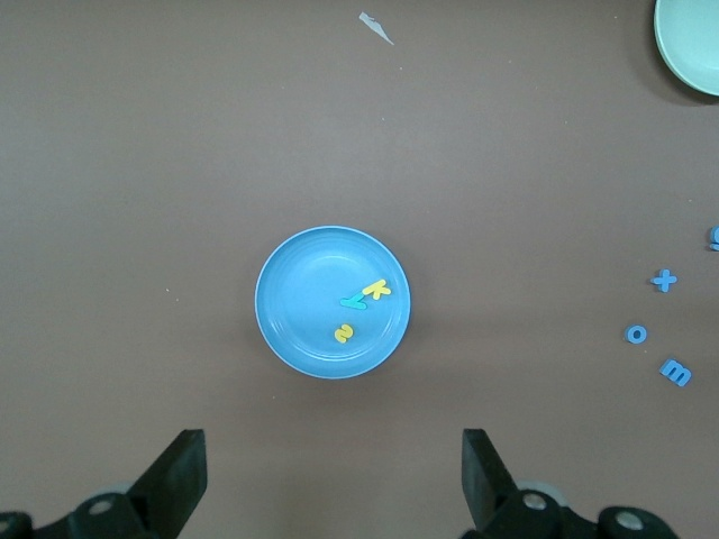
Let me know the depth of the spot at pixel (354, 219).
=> 564 mm
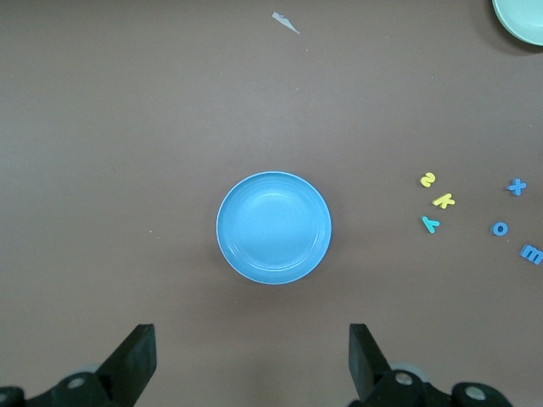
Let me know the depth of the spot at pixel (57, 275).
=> 604 mm
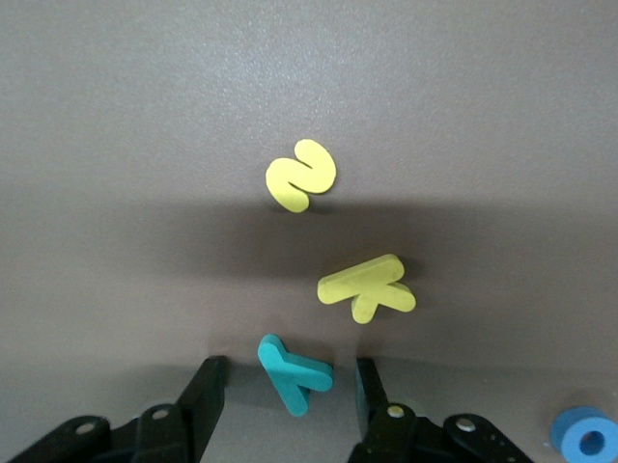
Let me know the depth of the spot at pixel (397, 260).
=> 137 mm
